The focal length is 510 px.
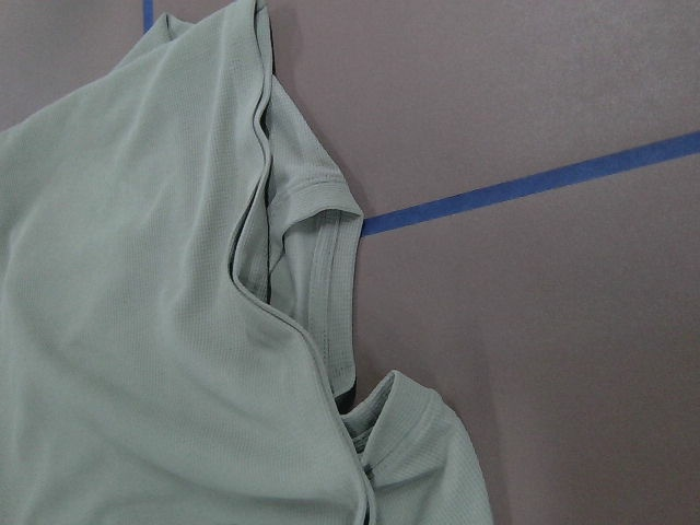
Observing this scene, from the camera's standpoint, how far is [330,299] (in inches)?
11.17

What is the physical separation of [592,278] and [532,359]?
4.7 centimetres

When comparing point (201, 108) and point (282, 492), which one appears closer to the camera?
point (282, 492)

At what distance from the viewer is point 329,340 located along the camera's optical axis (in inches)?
11.02

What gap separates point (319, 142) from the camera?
0.307 meters

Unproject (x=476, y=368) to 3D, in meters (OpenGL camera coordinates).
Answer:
(0.061, -0.053, -0.249)

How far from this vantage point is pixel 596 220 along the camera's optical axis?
0.784 ft

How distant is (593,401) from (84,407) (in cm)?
31.1

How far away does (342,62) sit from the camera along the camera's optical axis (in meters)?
0.312

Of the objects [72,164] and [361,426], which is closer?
[361,426]

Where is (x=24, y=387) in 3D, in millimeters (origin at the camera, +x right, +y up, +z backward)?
(-236, -92, -364)

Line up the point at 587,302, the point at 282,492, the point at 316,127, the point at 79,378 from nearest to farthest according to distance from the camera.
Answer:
the point at 587,302, the point at 282,492, the point at 316,127, the point at 79,378

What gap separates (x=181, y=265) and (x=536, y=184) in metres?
0.219

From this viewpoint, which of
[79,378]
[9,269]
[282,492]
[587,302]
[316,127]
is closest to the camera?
[587,302]

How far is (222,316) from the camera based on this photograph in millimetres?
308

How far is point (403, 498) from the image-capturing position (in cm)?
25.2

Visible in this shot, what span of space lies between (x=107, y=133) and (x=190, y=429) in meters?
0.230

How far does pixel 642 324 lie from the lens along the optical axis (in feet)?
0.735

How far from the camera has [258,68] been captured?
13.16 inches

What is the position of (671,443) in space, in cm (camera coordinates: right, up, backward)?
(13.4, -7.7, -21.1)

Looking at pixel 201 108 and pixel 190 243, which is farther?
pixel 201 108

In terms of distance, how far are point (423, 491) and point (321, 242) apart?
14.1cm

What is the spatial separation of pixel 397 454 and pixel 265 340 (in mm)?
98
